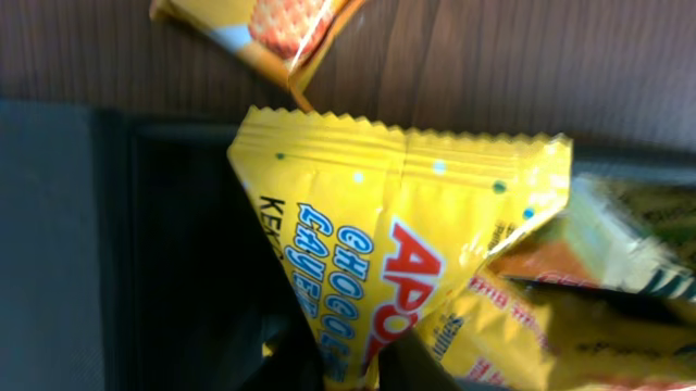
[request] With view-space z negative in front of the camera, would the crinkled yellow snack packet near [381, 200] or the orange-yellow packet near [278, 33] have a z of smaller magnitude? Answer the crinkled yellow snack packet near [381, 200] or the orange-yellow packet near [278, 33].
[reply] The crinkled yellow snack packet.
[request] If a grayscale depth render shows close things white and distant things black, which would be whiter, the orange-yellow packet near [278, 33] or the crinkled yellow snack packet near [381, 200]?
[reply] The crinkled yellow snack packet.
